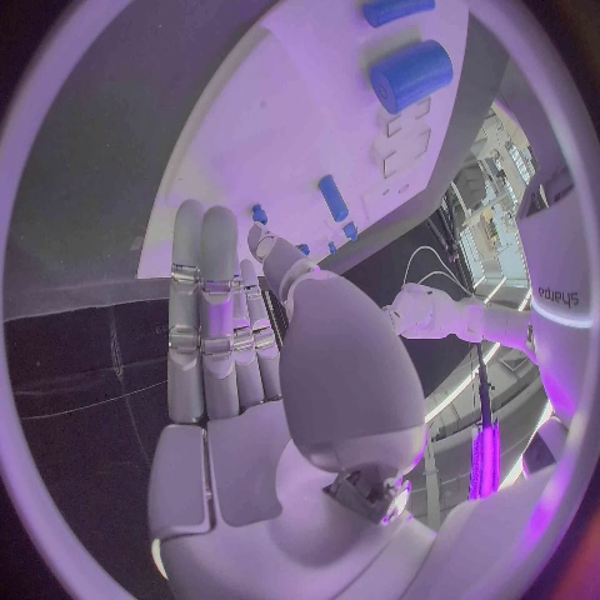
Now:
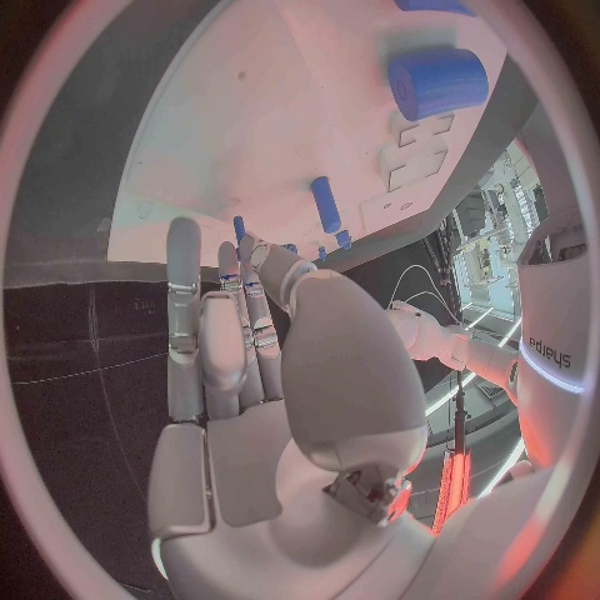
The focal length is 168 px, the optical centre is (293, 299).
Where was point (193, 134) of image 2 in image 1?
[224, 152]
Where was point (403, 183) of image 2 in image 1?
[396, 167]
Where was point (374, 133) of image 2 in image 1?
[365, 130]
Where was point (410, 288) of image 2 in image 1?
[420, 269]
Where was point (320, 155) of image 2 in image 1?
[324, 157]
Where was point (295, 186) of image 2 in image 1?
[305, 187]
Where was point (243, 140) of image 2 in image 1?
[263, 154]
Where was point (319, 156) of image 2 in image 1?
[323, 158]
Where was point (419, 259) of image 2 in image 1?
[425, 240]
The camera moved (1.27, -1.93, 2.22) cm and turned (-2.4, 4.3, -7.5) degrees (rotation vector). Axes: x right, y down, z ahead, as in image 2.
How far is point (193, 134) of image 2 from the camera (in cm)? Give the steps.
Same point in image 1: (224, 152)
Lens distortion: too large to triangulate
Depth by eye: about 7.0 cm
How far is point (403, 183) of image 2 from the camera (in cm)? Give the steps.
Same point in image 1: (396, 167)
Lens distortion: too large to triangulate
Depth by eye: about 14.3 cm
